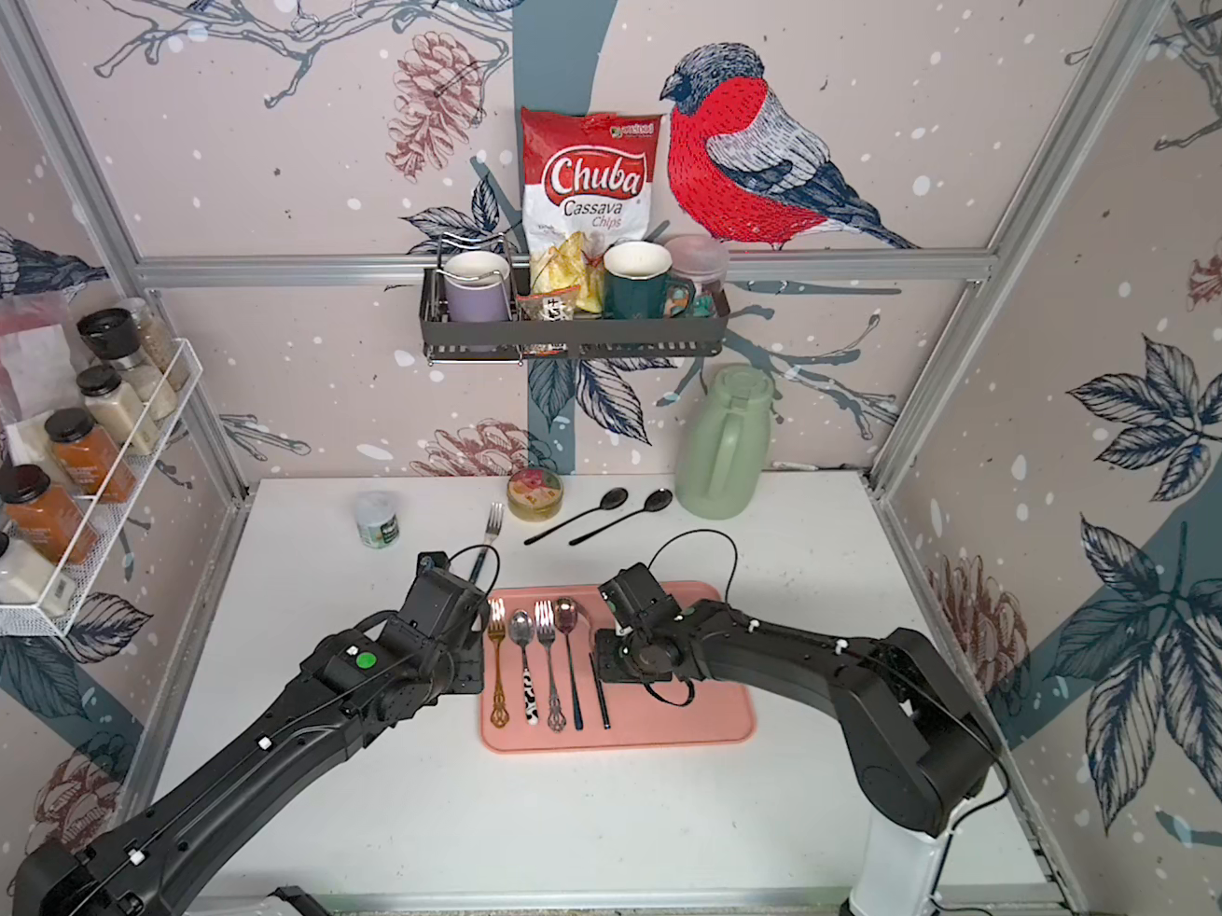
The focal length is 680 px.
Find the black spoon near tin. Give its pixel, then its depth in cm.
(617, 496), 120.3 cm
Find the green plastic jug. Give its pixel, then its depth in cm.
(721, 460), 102.2 cm
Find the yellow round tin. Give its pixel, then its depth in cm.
(534, 494), 117.0 cm
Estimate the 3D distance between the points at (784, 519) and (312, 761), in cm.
89.9
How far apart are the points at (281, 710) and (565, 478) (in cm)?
81.6
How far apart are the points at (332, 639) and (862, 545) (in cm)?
93.9
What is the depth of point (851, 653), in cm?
54.9
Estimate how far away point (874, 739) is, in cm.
49.9
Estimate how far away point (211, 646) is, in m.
1.031
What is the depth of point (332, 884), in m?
0.811
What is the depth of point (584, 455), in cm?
124.7
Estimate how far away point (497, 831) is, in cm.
84.0
